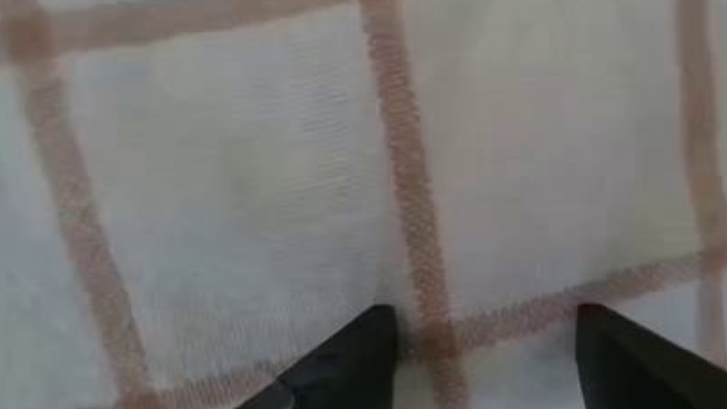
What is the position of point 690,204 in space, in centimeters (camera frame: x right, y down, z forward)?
(5.9, 0.0, 10.0)

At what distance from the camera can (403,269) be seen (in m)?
0.103

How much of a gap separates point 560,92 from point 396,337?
51mm

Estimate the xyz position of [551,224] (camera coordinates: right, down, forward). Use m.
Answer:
(0.033, 0.003, 0.101)

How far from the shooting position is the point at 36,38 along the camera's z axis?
97mm

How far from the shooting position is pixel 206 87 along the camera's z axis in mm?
96

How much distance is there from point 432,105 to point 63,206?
6.1cm

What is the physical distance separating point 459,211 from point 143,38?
0.057 meters

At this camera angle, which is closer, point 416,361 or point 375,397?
point 375,397

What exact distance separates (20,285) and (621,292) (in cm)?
10.5

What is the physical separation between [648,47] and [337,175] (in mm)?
57

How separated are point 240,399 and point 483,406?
0.045m

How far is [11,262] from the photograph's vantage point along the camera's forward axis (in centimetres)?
10.2

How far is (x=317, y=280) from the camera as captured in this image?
3.97 inches

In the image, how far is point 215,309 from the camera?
10.1cm

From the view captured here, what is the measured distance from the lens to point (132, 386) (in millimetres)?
103

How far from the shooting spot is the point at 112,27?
0.095m

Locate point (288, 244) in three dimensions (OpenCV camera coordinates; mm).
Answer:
(-12, 7, 100)

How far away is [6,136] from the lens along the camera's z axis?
0.317 feet
